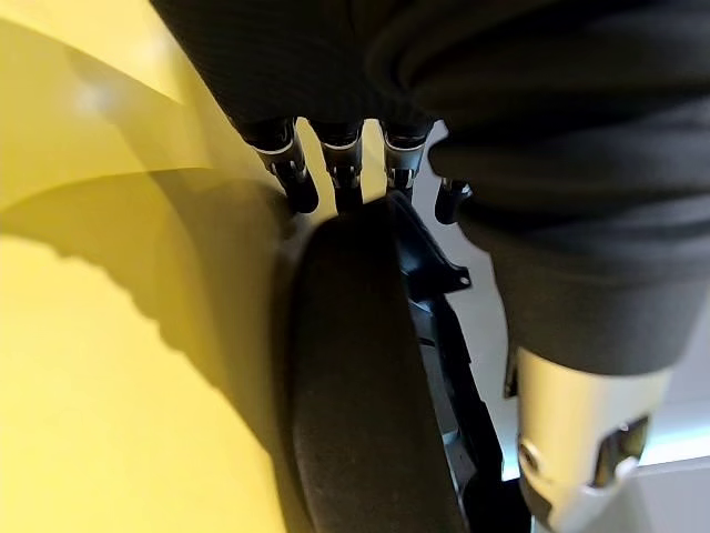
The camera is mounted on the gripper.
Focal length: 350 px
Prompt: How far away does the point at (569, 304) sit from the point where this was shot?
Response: 56 mm

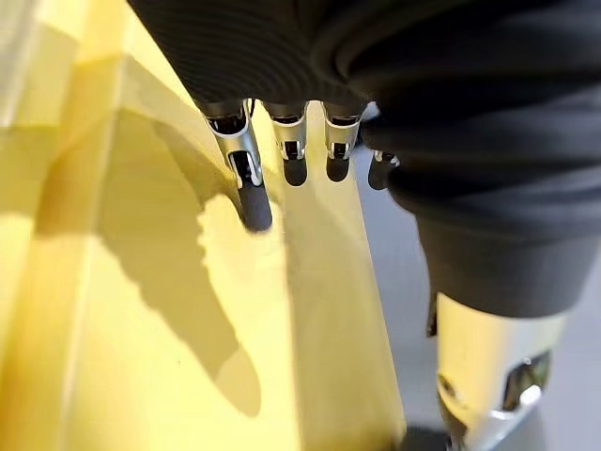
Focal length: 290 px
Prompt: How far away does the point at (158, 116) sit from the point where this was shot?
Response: 107 mm

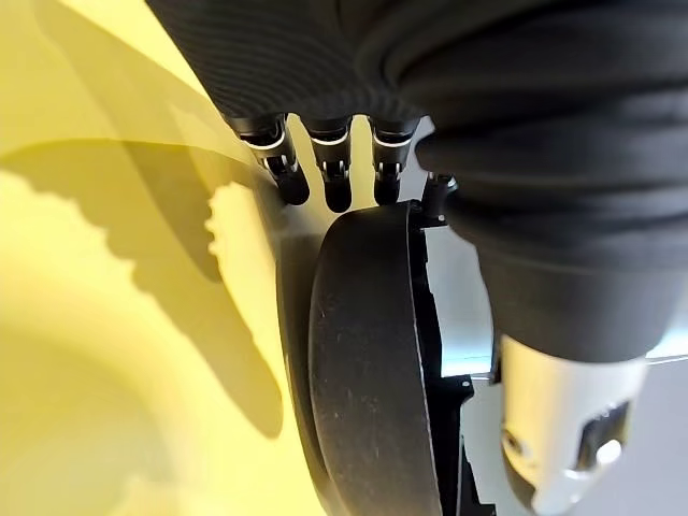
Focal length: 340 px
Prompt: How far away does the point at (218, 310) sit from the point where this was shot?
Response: 105 mm

